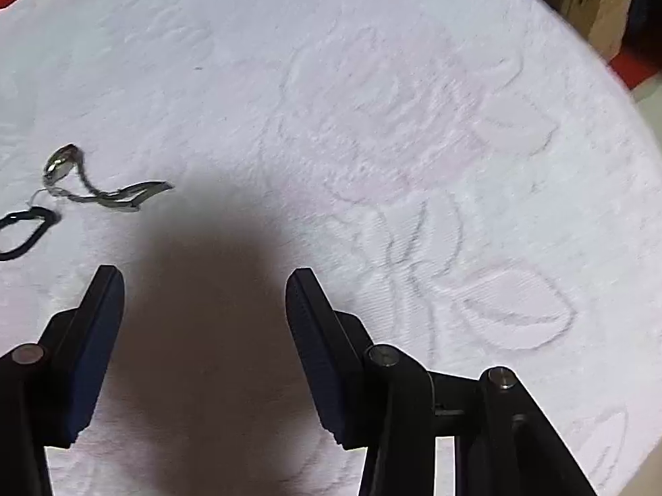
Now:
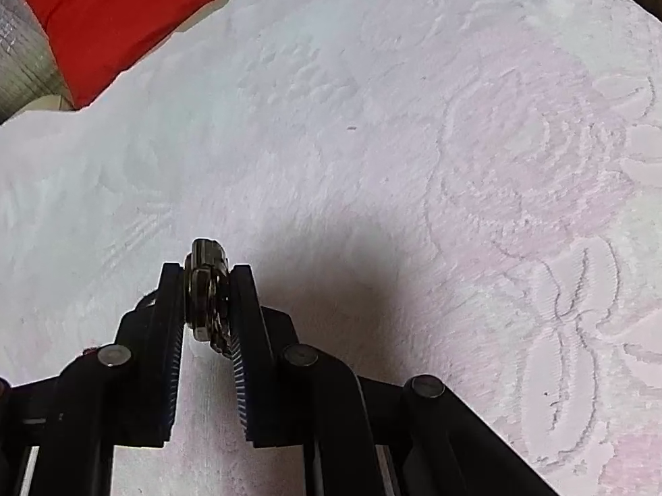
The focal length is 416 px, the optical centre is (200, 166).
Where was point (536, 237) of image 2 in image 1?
[370, 184]
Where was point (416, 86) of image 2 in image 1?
[269, 34]
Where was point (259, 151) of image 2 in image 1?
[109, 87]
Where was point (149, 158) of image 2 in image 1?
[9, 92]
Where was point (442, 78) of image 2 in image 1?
[296, 28]
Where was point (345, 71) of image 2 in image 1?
[203, 16]
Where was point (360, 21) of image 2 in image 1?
out of view
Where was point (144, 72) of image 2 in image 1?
[18, 10]
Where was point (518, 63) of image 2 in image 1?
[377, 22]
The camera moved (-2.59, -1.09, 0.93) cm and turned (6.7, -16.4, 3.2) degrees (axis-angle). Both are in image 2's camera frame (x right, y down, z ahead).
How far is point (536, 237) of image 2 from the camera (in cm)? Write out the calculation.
In image 1: (370, 184)
Lens distortion: too large to triangulate
Estimated depth ≈ 15.0 cm
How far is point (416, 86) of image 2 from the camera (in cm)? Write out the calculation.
In image 1: (269, 34)
Lens distortion: too large to triangulate
Estimated depth ≈ 25.1 cm
